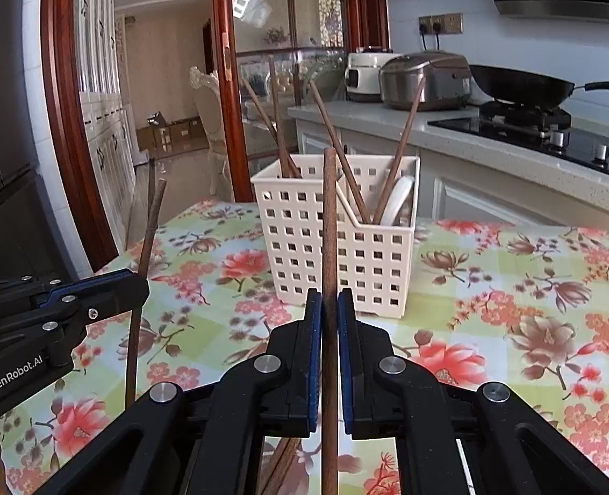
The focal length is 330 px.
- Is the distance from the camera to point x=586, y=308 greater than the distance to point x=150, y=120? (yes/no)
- No.
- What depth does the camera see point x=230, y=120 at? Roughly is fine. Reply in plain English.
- That's 140 cm.
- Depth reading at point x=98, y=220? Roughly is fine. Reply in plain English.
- Its depth is about 131 cm.
